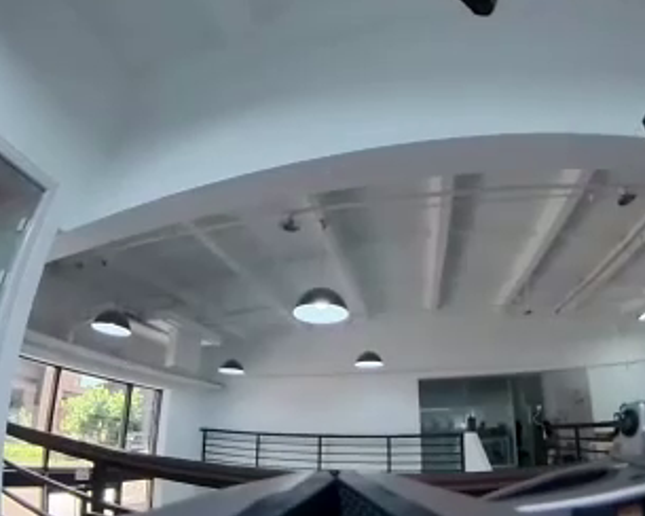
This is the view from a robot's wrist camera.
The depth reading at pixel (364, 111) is 1.31 meters.
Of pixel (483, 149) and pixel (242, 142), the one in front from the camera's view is pixel (483, 149).
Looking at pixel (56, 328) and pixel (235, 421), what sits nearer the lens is pixel (56, 328).
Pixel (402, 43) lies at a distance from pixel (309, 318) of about 2.13 meters.
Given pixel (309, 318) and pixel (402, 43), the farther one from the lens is pixel (309, 318).
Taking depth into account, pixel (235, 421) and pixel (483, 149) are 6.37 meters apart.
